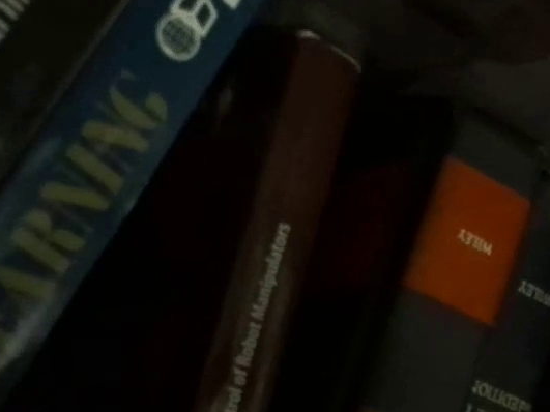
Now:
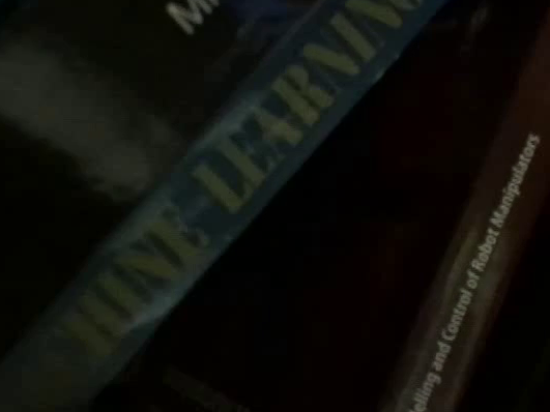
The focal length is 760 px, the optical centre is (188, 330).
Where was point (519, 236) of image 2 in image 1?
[282, 324]
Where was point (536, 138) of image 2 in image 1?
[286, 226]
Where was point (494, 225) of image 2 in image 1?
[255, 318]
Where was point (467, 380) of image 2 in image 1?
out of view
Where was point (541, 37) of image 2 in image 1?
[279, 123]
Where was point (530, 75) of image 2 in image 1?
[273, 162]
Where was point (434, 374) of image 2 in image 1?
out of view
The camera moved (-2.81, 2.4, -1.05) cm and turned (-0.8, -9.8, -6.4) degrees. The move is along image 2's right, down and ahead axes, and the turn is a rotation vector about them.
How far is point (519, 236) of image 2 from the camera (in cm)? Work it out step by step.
In image 1: (282, 324)
Lens distortion: small
Corrected for the turn = (282, 324) rotated by (0.8, 9.8, 6.4) degrees = (419, 331)
Parallax in x = 419 - 519 = -100 px
Pixels from centre = 419 - 188 = 231 px
Depth = (focal length * move right - pixels from centre * move ahead) / parallax = (760 * (-2.81) - 231 * (-1.05)) / (-100) = (-2135.6 - (-242.55)) / (-100) = -1893.05 / (-100) = 18.9 cm
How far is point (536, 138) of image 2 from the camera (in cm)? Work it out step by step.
In image 1: (286, 226)
Lens distortion: small
Corrected for the turn = (286, 226) rotated by (0.8, 9.8, 6.4) degrees = (435, 230)
Parallax in x = 435 - 536 = -101 px
Pixels from centre = 435 - 188 = 247 px
Depth = (focal length * move right - pixels from centre * move ahead) / parallax = (760 * (-2.81) - 247 * (-1.05)) / (-101) = (-2135.6 - (-259.35)) / (-101) = -1876.25 / (-101) = 18.6 cm
